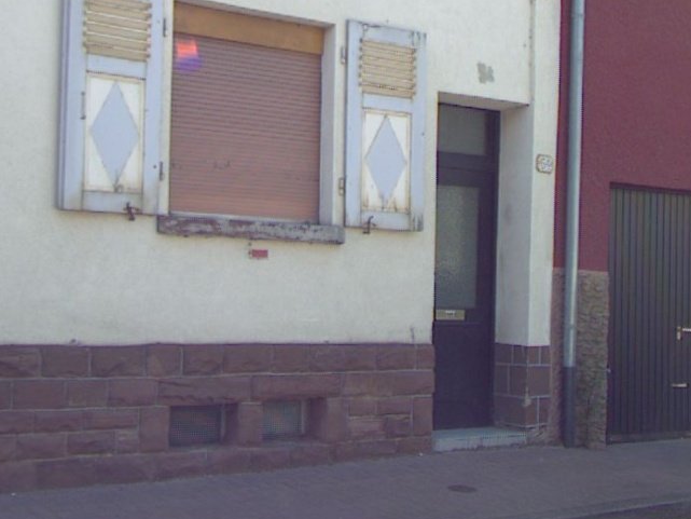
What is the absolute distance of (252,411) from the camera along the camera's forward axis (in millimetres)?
7209

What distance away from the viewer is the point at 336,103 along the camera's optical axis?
25.1 feet

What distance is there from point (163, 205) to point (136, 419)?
4.46ft

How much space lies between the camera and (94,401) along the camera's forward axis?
256 inches

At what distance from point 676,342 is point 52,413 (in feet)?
20.0

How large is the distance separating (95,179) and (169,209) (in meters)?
0.68

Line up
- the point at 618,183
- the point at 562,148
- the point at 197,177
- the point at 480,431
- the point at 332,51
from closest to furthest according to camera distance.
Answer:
the point at 197,177, the point at 332,51, the point at 480,431, the point at 562,148, the point at 618,183

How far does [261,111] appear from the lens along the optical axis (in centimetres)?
746

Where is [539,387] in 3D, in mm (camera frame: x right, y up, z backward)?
(1536, -988, -8779)

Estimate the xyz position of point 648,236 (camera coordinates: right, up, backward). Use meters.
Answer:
(2.68, 0.20, -9.84)

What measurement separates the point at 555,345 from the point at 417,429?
1.53 m

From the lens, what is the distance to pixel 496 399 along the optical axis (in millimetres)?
8844

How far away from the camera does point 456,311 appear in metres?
8.84

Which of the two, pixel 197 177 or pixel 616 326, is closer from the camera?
pixel 197 177

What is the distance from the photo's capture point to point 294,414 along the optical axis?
301 inches

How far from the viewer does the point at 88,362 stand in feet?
21.2

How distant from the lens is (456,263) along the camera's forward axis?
9167 millimetres

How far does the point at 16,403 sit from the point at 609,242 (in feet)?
18.0

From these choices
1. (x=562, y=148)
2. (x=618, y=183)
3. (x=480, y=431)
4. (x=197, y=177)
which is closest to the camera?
(x=197, y=177)

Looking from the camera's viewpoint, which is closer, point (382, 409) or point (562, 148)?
point (382, 409)

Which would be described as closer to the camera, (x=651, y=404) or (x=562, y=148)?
(x=562, y=148)

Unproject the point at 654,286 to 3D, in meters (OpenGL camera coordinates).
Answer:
(2.77, -0.23, -9.99)

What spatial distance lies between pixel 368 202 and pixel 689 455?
11.0ft
